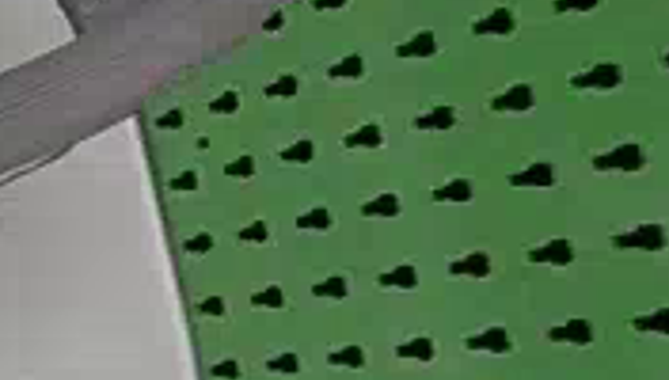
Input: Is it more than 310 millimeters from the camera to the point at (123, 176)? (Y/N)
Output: Y
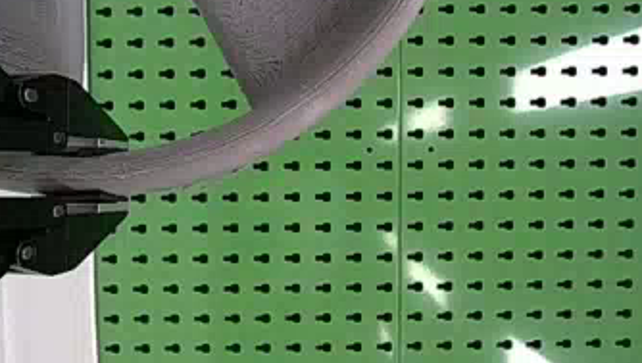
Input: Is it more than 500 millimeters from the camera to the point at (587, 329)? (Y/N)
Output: Y
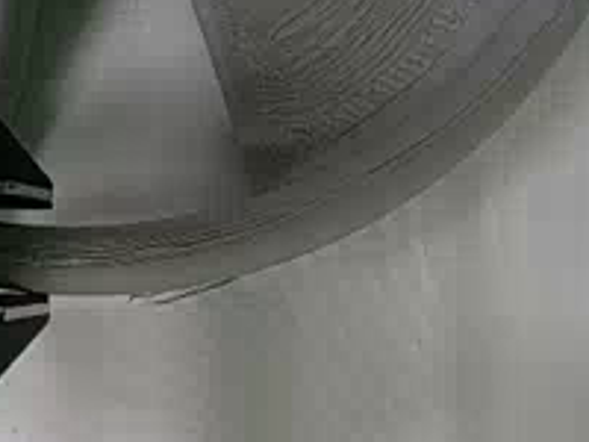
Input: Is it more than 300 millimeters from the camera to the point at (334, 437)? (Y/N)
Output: N
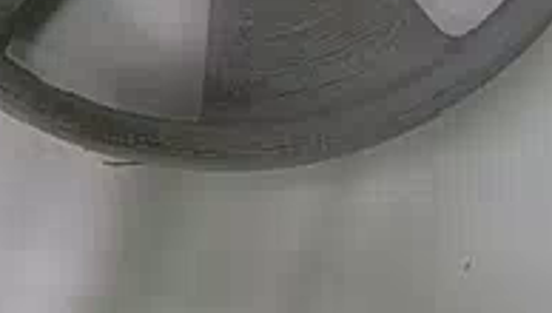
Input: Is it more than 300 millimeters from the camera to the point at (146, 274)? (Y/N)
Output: N
